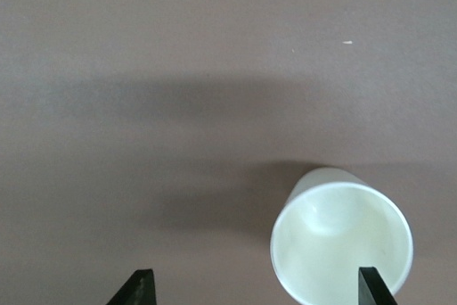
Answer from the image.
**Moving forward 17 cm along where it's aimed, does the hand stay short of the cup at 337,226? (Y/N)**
N.

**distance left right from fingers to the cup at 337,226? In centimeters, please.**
5.6 cm to the right, roughly.

